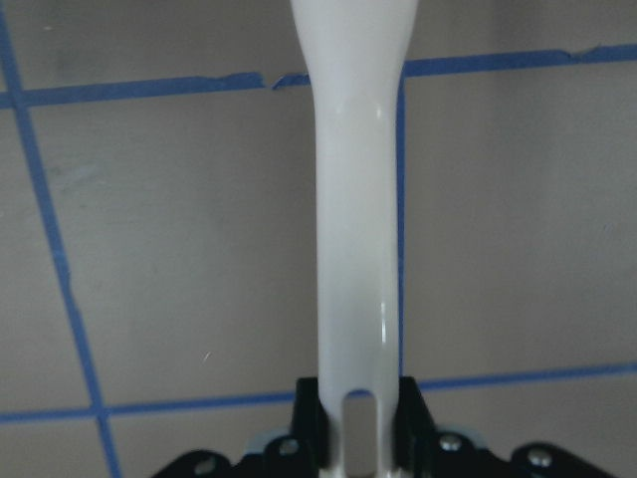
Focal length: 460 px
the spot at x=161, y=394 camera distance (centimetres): 36.6
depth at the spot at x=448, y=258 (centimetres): 33.1
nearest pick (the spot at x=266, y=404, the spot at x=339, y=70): spot at x=339, y=70
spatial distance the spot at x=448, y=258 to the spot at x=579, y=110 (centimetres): 12.8
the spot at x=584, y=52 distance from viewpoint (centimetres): 28.5
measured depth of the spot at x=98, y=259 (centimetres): 32.4
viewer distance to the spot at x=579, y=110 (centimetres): 29.7
